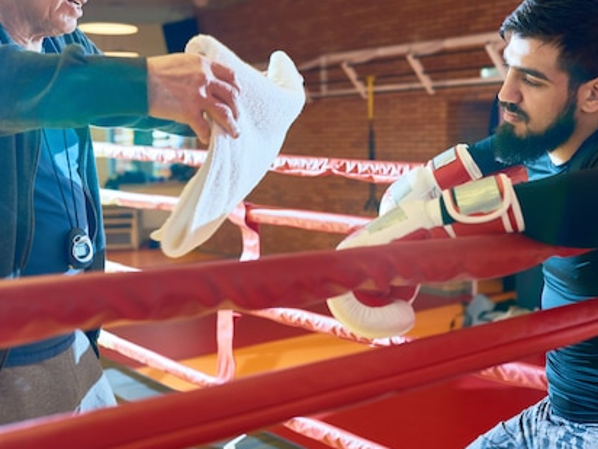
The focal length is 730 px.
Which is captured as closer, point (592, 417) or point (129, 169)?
point (592, 417)

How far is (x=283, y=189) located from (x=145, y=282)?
9.24 meters

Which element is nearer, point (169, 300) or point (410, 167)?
point (169, 300)

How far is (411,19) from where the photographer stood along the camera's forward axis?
776 centimetres

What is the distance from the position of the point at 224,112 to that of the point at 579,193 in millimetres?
459

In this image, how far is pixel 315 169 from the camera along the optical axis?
2.36 m

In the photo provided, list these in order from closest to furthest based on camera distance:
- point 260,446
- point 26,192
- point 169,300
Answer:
point 169,300
point 26,192
point 260,446

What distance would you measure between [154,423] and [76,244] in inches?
23.1

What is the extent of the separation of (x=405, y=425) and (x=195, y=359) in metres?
1.78

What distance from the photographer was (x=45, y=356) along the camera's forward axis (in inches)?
44.8

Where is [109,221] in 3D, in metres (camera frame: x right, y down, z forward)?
(-2.84, -0.05, 10.94)

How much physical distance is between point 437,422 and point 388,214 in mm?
2704

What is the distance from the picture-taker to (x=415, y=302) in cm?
698

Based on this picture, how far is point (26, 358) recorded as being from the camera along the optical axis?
43.7 inches

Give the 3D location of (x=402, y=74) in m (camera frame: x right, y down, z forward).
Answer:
(1.14, -1.64, 7.94)

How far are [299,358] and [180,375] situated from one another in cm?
191

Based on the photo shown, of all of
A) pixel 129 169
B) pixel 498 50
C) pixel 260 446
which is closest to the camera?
pixel 260 446

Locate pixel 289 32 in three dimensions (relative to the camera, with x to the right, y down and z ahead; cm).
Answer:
(-12, -248, 935)

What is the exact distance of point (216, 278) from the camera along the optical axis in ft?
2.24

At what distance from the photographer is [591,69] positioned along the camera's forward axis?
120 centimetres

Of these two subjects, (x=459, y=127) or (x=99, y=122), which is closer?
(x=99, y=122)

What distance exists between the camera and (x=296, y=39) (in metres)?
9.26

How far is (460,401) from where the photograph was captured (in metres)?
3.83
